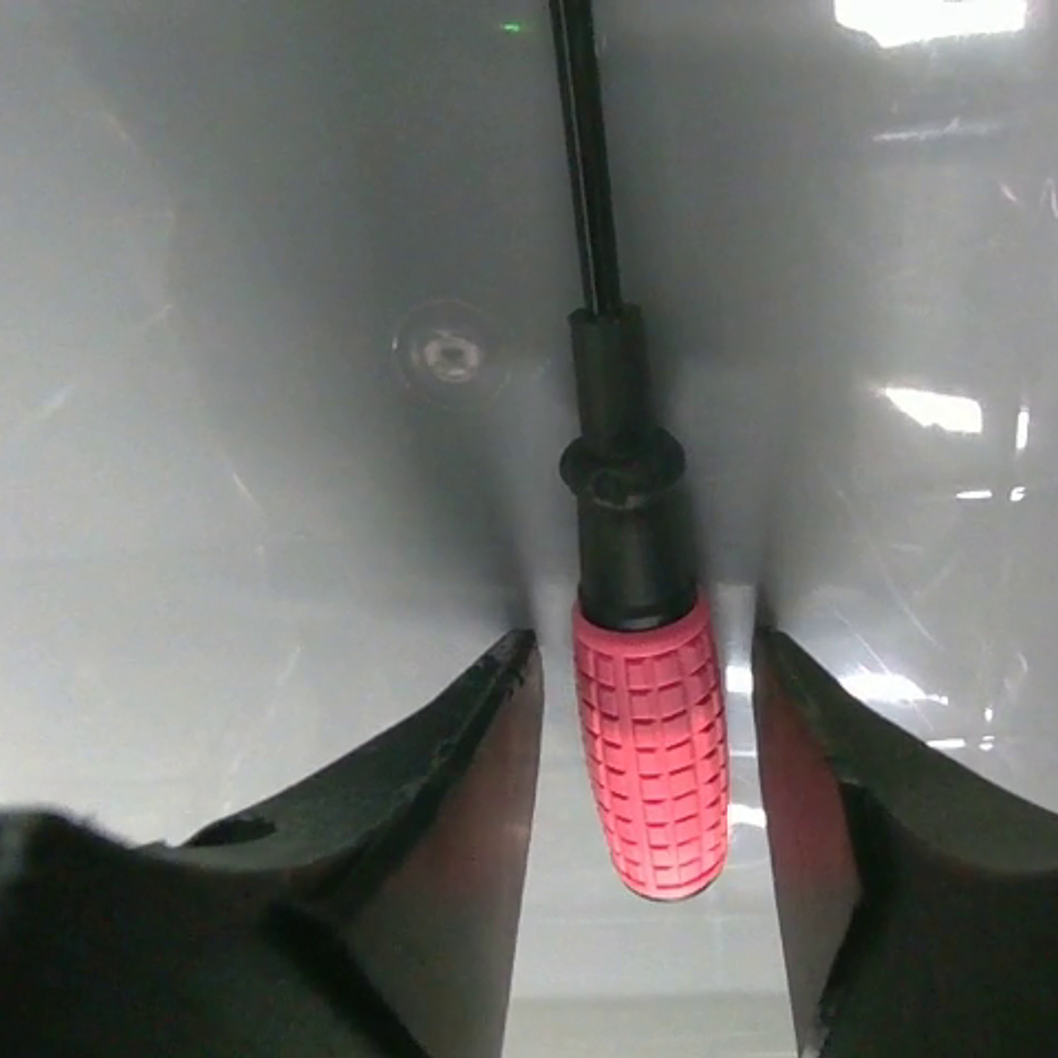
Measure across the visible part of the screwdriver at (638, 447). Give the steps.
Real span: about 1.6 cm
Edge pixels: (562, 456), (680, 443)
Apparent span = sqrt((680 - 562)^2 + (456 - 443)^2) = 119 px
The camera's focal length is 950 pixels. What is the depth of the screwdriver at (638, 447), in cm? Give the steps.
Distance from the camera = focal length * real span / apparent span = 950 * 1.6 / 119 = 12.8 cm
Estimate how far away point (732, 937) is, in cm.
20.4
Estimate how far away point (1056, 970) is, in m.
0.045
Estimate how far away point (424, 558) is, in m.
0.148
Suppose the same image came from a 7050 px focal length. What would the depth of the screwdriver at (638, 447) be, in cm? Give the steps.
Distance from the camera = focal length * real span / apparent span = 7050 * 1.6 / 119 = 94.8 cm
